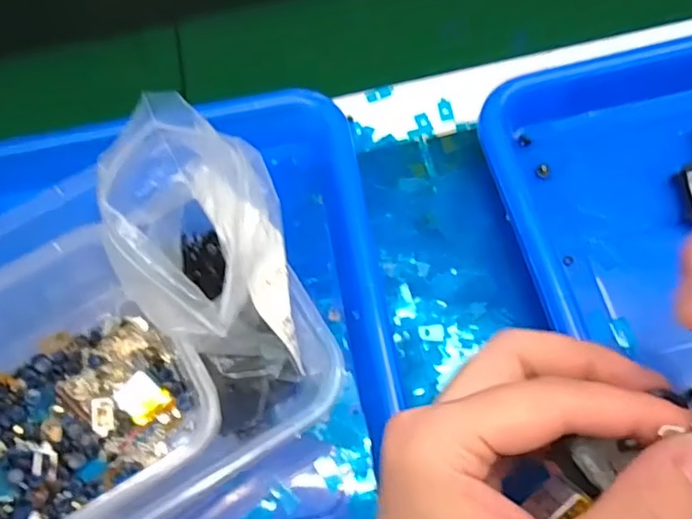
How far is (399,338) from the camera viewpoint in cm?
28.5

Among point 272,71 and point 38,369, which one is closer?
point 38,369

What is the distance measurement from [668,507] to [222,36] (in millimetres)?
644

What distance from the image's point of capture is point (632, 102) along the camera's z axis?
1.070 feet

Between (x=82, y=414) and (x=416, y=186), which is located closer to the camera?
(x=82, y=414)

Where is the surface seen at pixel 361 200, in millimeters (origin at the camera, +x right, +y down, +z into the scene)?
(8, -30, 297)

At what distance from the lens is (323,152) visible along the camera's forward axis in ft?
1.05

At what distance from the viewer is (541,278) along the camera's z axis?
0.881 ft

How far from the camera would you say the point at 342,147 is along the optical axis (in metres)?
0.31

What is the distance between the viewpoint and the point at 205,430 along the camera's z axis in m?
0.21

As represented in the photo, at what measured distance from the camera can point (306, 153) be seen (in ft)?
1.08

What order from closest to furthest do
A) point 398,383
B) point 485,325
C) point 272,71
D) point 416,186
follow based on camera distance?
1. point 398,383
2. point 485,325
3. point 416,186
4. point 272,71

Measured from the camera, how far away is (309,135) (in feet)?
1.06

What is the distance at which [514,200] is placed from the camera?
28.5 centimetres

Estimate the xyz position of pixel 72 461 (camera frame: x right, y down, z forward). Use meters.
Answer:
(-0.123, 0.091, 0.263)

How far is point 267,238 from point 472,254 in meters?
0.12

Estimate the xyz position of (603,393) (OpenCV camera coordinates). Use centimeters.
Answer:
(7.3, 3.8, 16.6)

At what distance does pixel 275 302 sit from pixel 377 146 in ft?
0.47

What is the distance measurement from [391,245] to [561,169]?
0.10 meters

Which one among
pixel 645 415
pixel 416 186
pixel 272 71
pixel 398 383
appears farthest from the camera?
pixel 272 71

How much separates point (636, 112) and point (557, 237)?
9.5 cm

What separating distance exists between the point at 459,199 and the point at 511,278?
0.05 meters

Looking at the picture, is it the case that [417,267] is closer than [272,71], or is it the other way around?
[417,267]
